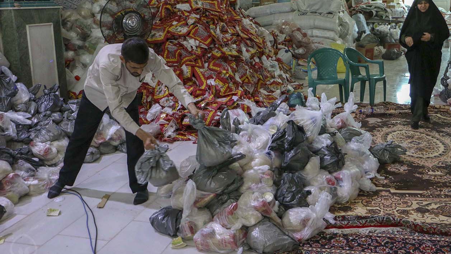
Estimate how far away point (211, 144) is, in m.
2.873
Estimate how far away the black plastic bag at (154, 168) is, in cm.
291.6
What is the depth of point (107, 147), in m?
4.488
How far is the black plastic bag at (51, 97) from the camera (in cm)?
470.7
